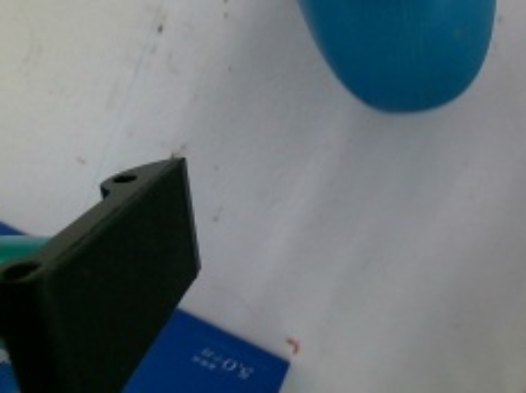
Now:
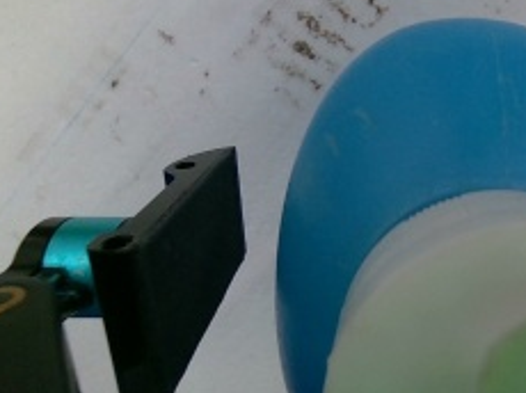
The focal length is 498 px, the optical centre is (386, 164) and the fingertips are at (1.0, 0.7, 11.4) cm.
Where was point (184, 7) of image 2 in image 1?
out of view
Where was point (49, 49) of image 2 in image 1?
[106, 17]
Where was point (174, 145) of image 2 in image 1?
[216, 62]
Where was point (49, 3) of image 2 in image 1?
out of view
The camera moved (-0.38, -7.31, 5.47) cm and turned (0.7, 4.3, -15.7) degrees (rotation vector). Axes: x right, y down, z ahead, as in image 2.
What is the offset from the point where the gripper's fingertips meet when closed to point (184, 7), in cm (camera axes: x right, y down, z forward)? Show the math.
In image 1: out of view, so can't triangulate
Depth by eye: about 21.4 cm
Right of the camera = (x - centre x) * depth / focal length = (184 - 386) * 21.4 / 498 = -8.7 cm
Down from the camera = (y - centre y) * depth / focal length = (7 - 164) * 21.4 / 498 = -6.7 cm
Offset = (right, down, depth) - fingertips = (-8.7, -6.7, 21.4) - (1.0, 0.7, 11.4) = (-9.7, -7.4, 10.0) cm
Would closing now pinch that exact spot? no
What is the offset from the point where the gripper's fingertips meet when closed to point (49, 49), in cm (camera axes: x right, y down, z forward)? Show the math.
In image 1: (106, 17)
Lens distortion: small
Without the rotation = (106, 17) rotated by (-0.7, -4.3, 15.7) degrees = (109, -61)
Parallax in y = -61 - 49 = -110 px
Pixels from centre = -61 - 164 = -225 px
Depth = (focal length * move down - pixels from centre * move ahead) / parallax = (498 * (-7.31) - (-225) * 5.47) / (-110) = (-3640.38 - (-1230.75)) / (-110) = -2409.63 / (-110) = 21.9 cm
Right of the camera: about -15.0 cm
Down from the camera: about -5.2 cm
Offset = (right, down, depth) - fingertips = (-15.0, -5.2, 21.9) - (1.0, 0.7, 11.4) = (-16.0, -5.9, 10.5) cm
Would closing now pinch that exact spot? no
